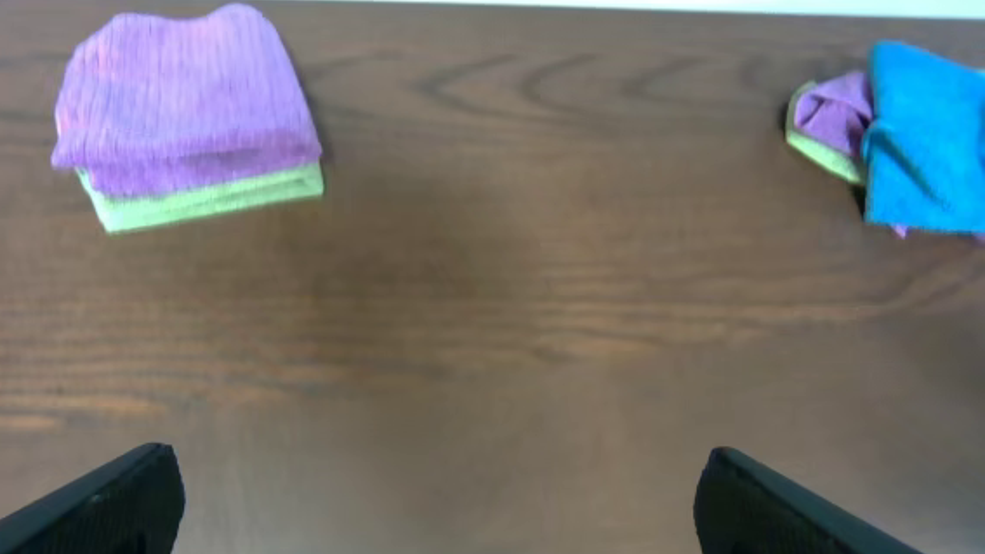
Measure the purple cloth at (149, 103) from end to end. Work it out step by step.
True size ≈ 15.1 cm
Edges: (56, 112), (300, 90)
Size in pixels = √((300 − 56)² + (112 − 90)²) = 245 px
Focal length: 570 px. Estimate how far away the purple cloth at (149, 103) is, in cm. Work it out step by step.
Distance from the camera = focal length × true size ÷ size in pixels = 570 × 15.1 ÷ 245 = 35.1 cm
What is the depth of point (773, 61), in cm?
58.2
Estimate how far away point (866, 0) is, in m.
0.641
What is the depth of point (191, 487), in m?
0.329
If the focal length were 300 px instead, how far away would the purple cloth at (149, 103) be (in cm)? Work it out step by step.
Distance from the camera = focal length × true size ÷ size in pixels = 300 × 15.1 ÷ 245 = 18.5 cm
